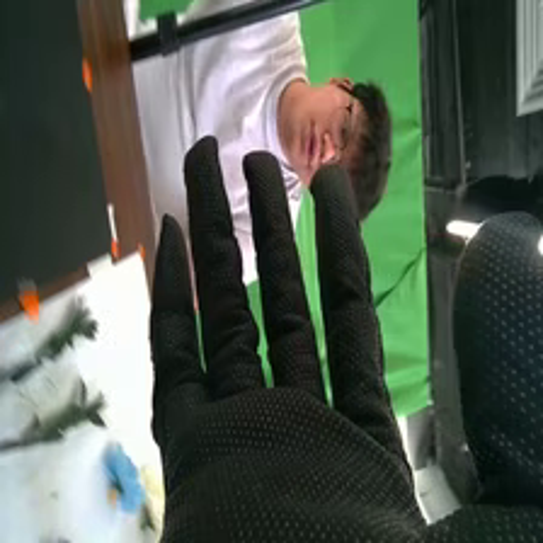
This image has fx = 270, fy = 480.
What distance separates the point at (447, 44) from the point at (403, 175)?
(A) 1.58 m (B) 3.32 m
A
Estimate the true distance between the point at (15, 263) and the point at (39, 505).
(A) 0.17 m (B) 0.06 m (C) 0.10 m (D) 0.27 m
C
Please estimate how far the point at (413, 369) lies from the point at (69, 473).
(A) 1.76 m (B) 3.75 m
A
From where the camera is, is the point at (403, 175) the more distant one compared to the point at (69, 473)?
(A) No (B) Yes
B
Is it the point at (447, 44) or the point at (39, 505) that's closer to the camera?
(A) the point at (447, 44) (B) the point at (39, 505)
B
Check which of the point at (413, 369) and the point at (15, 263) is farther from the camera.
(A) the point at (15, 263) (B) the point at (413, 369)
B
Report the depth value at the point at (20, 367).
(A) 0.30 m (B) 0.20 m
B
